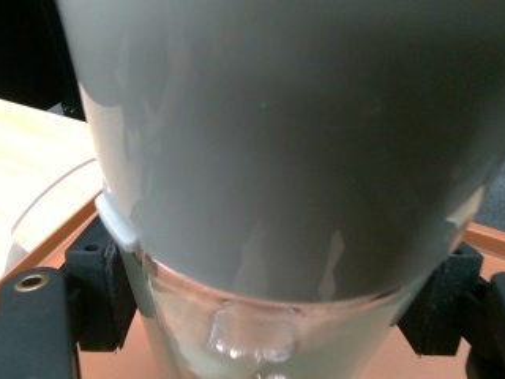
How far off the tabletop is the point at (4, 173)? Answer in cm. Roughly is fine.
0 cm
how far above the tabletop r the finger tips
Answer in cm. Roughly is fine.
16 cm
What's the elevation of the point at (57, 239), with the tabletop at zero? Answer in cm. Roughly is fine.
10 cm
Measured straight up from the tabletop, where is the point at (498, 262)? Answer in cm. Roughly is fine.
9 cm
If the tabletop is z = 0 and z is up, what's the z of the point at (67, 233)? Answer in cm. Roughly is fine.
9 cm
